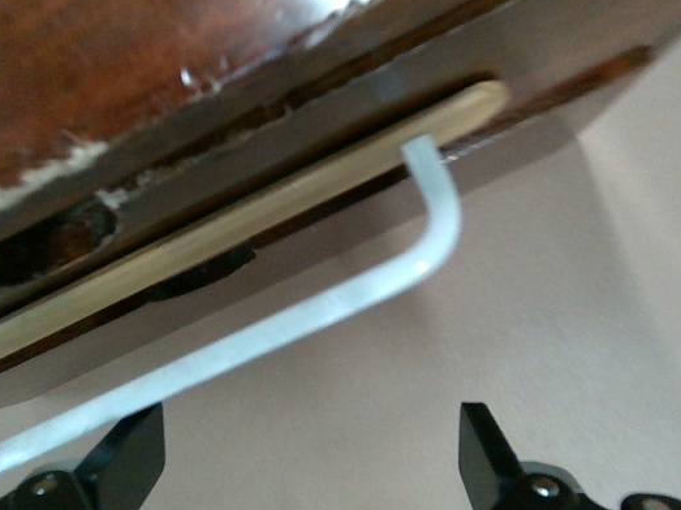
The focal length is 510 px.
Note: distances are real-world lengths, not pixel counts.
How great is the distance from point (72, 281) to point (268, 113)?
0.232ft

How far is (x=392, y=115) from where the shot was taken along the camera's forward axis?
0.11 metres

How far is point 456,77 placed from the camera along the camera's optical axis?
0.10 meters

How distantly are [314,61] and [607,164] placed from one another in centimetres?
23.7

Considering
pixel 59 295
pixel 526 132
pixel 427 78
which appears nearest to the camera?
pixel 427 78

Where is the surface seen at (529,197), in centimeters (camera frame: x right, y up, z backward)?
(10.0, 3.1, -26.5)

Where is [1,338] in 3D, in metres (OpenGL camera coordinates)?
(-0.083, -0.020, -0.123)

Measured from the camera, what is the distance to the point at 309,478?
0.891 feet

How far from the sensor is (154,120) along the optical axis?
69 millimetres

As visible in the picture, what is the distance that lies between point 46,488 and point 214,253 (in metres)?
0.06

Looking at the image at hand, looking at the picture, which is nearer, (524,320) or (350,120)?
(350,120)

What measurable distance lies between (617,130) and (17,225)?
27.3 cm

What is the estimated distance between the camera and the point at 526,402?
10.15 inches

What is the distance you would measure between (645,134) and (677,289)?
81mm

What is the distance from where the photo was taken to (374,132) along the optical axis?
0.11 meters

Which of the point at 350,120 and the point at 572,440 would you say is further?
the point at 572,440

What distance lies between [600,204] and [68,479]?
256 millimetres

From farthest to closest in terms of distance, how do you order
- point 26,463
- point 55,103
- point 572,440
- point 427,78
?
point 26,463 > point 572,440 > point 427,78 > point 55,103

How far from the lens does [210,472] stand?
0.28m

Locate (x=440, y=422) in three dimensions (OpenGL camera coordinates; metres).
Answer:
(0.052, -0.087, -0.264)

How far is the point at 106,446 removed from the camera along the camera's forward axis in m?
0.12

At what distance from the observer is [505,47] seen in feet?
0.32

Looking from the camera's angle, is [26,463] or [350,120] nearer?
[350,120]
